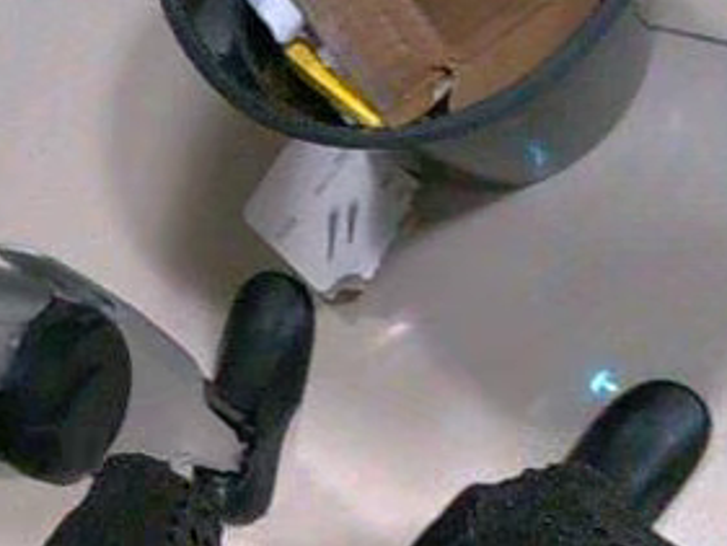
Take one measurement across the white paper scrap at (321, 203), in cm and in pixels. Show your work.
Real size: about 9.3 cm
Edges: (270, 169), (389, 248)
Size in pixels = sqrt((389 - 270)^2 + (248 - 169)^2) = 143 px
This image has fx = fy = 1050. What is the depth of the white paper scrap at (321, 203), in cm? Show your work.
Depth = focal length * real size / size in pixels = 1050 * 9.3 / 143 = 68.3 cm
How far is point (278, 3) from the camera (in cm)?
53.9
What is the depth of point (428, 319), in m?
0.685
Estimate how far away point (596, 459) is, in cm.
63.9
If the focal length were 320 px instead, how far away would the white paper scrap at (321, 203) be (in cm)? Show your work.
Depth = focal length * real size / size in pixels = 320 * 9.3 / 143 = 20.8 cm
